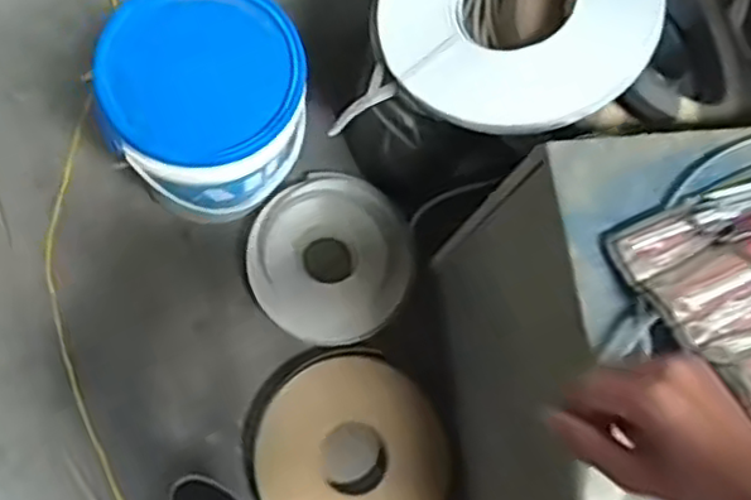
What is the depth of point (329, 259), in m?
1.334
